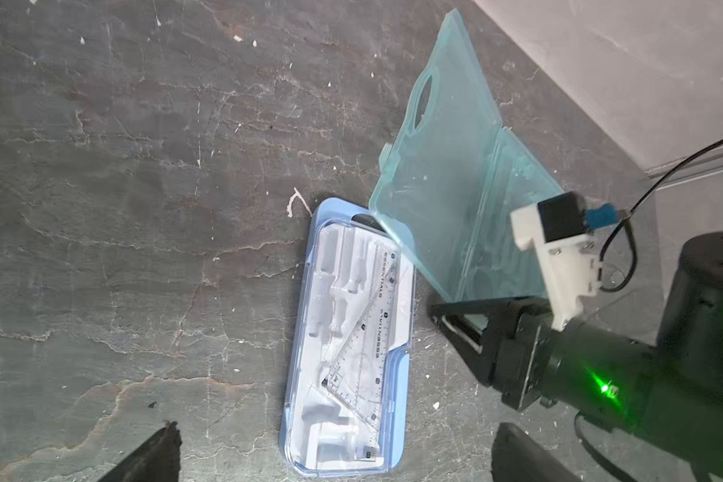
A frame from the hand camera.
[INFO] the ruler located at [352, 381] distance (gripper tips): 160 millimeters
